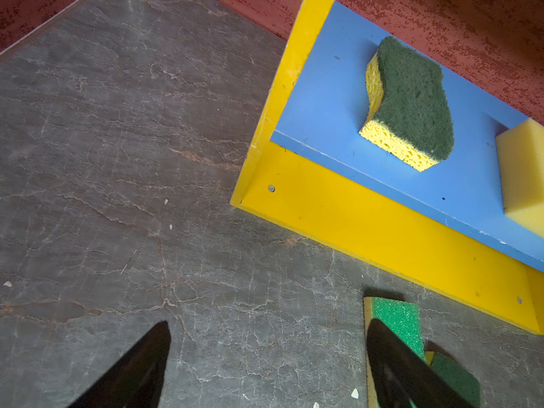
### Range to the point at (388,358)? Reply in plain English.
The camera sees the point at (388,358) at a depth of 0.079 m.

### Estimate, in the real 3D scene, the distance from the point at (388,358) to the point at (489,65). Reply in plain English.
As the crow flies, the point at (388,358) to the point at (489,65) is 0.534 m.

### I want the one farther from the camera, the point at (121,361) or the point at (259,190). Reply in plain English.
Comparing how far the point at (121,361) and the point at (259,190) are from the camera, the farther is the point at (259,190).

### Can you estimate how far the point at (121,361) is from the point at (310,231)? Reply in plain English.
Going straight from the point at (310,231) to the point at (121,361) covers 0.245 m.

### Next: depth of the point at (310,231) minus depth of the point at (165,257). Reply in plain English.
Taking the point at (165,257) as the reference, the point at (310,231) is farther away by 0.053 m.

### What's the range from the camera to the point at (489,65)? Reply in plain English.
By my estimate, the point at (489,65) is 0.398 m from the camera.

